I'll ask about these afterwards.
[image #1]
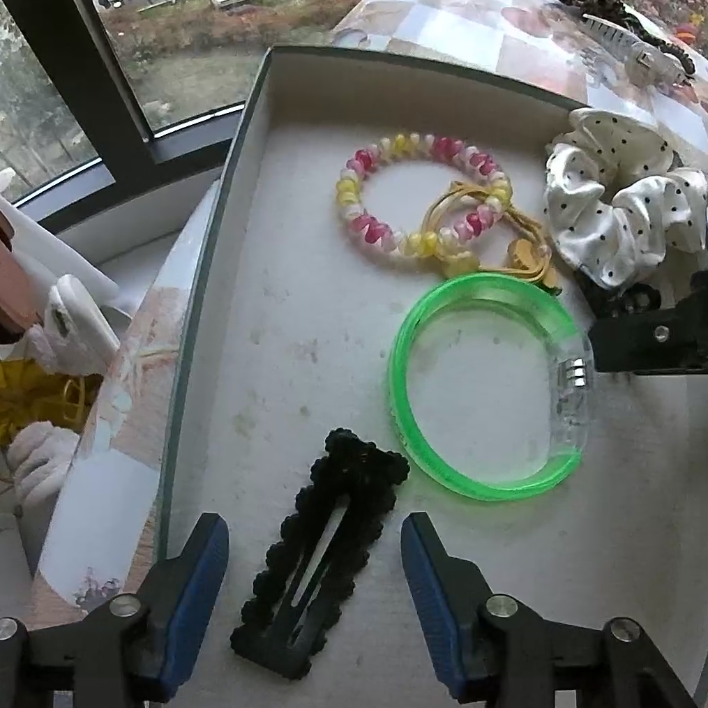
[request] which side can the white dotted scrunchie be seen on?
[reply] right
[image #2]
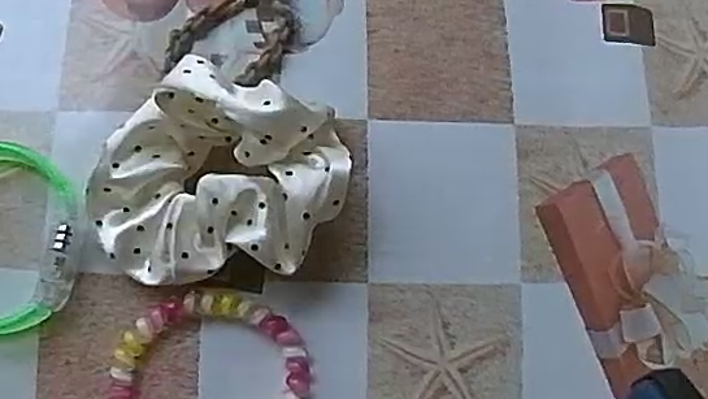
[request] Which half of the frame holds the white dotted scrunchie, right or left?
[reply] left
